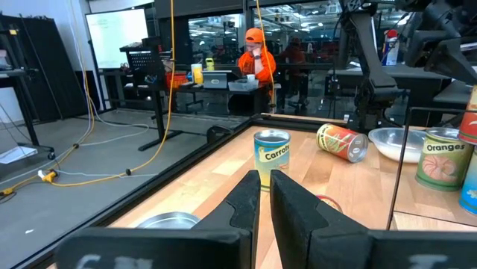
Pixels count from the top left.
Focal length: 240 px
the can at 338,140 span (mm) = 116
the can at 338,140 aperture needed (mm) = 65
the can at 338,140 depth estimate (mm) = 558
